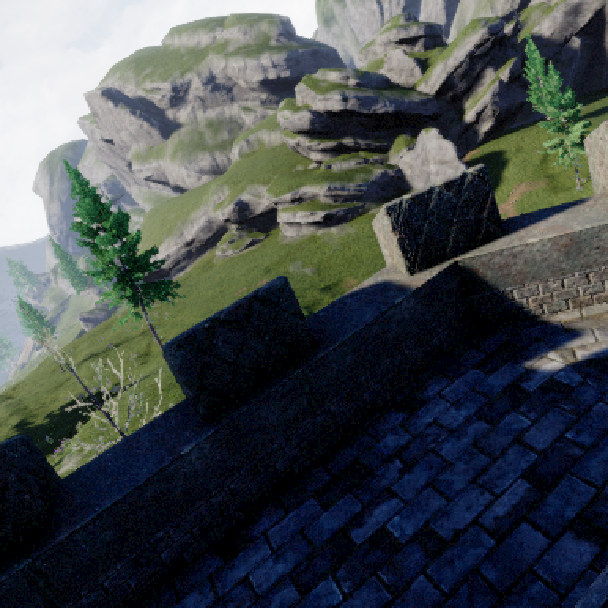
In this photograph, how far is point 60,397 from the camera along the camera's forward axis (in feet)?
146

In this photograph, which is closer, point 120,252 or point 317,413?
point 317,413

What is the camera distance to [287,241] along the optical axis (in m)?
56.2

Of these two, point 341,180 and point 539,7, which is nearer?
point 341,180

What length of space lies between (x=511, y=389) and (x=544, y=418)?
566 millimetres

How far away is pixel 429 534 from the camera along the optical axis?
173 inches

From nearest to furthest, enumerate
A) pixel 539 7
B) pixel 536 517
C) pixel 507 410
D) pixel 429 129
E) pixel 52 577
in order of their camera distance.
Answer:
pixel 536 517
pixel 52 577
pixel 507 410
pixel 429 129
pixel 539 7

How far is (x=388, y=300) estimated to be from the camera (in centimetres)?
587

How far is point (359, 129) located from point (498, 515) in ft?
190

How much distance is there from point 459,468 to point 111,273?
32582 mm

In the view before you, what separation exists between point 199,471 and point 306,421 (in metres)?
1.16

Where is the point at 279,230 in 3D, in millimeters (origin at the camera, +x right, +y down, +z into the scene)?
(-2852, -9336, 61755)

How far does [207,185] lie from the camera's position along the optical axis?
7151 cm

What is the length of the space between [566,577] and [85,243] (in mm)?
35133

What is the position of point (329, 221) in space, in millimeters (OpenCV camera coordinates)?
(2949, -9285, 54247)

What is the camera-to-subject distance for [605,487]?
4026mm

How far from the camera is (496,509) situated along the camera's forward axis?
4.28 metres

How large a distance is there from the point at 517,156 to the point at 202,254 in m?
40.5

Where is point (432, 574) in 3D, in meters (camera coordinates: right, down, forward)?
(1.00, 2.04, 4.07)

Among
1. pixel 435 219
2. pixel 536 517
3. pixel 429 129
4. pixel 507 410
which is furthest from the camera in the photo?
pixel 429 129

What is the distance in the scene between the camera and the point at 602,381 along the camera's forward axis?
492 centimetres

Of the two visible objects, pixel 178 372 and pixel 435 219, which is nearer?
pixel 178 372

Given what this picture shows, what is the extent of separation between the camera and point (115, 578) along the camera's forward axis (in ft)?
16.1
